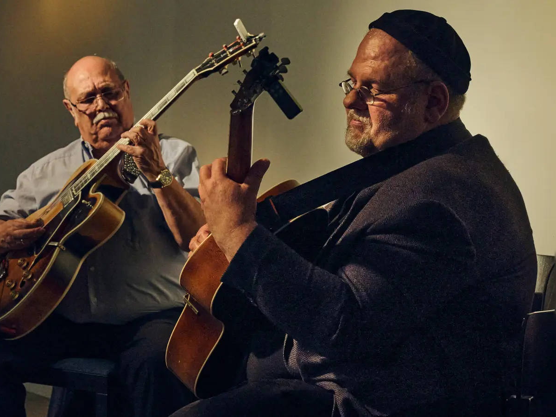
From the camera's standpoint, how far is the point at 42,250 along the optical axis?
2.14 metres

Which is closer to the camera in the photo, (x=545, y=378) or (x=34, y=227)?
(x=545, y=378)

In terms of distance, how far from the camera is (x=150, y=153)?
6.90 ft

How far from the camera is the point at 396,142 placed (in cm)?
146

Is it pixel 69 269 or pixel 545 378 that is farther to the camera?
pixel 69 269

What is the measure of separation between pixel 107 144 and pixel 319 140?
2.89 feet

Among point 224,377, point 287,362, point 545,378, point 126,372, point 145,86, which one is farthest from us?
point 145,86

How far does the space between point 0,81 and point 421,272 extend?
2.92 meters

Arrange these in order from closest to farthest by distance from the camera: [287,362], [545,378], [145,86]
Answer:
1. [545,378]
2. [287,362]
3. [145,86]

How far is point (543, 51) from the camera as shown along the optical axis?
205cm

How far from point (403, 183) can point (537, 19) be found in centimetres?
110

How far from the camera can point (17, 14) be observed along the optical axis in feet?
11.2

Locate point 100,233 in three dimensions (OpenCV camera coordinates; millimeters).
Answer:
(-570, 80, 2102)

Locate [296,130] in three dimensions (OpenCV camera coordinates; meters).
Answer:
(0.08, -0.34, 2.85)

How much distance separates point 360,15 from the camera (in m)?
2.58

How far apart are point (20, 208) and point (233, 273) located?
152 cm

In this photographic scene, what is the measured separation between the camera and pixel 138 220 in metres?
2.34

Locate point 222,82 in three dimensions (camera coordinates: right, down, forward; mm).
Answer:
(-270, -612, 3208)

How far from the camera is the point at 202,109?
3293 millimetres

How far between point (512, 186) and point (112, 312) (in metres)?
1.41

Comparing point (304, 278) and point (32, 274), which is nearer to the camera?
point (304, 278)

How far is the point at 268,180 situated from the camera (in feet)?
9.74

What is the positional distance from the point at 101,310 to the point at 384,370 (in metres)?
1.32
